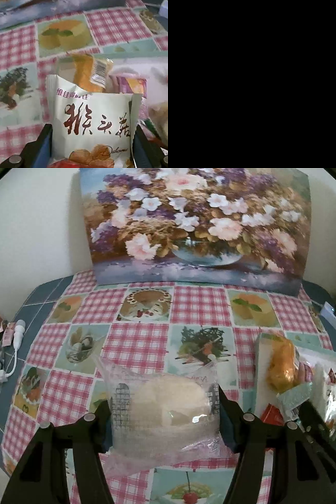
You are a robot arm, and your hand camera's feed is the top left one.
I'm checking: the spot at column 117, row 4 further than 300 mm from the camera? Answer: yep
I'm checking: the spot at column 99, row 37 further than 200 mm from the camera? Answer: yep
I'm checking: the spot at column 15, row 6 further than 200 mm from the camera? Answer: yep
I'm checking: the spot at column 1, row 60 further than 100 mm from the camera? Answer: yep
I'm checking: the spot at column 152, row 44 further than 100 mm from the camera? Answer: yep
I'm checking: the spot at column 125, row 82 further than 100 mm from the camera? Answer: yep
